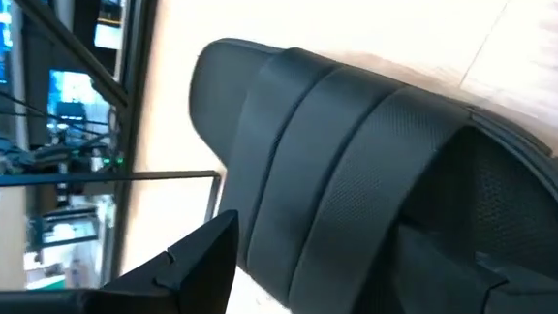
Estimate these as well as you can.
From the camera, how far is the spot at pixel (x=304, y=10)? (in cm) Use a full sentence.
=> From the viewpoint of this photo, the spot at pixel (x=304, y=10) is 18.8 centimeters away.
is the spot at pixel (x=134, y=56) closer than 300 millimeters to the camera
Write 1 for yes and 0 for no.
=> 0
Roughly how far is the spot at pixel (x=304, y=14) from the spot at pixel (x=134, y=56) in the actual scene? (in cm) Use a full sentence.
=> The direct distance between the spot at pixel (x=304, y=14) and the spot at pixel (x=134, y=56) works out to 31.2 centimeters.
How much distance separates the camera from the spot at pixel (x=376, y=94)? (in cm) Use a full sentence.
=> The range from the camera to the spot at pixel (x=376, y=94) is 10.3 centimeters.
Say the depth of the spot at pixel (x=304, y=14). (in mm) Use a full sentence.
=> The range from the camera to the spot at pixel (x=304, y=14) is 188 millimeters.
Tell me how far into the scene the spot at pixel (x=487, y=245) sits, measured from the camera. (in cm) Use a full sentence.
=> From the viewpoint of this photo, the spot at pixel (x=487, y=245) is 9.4 centimeters away.
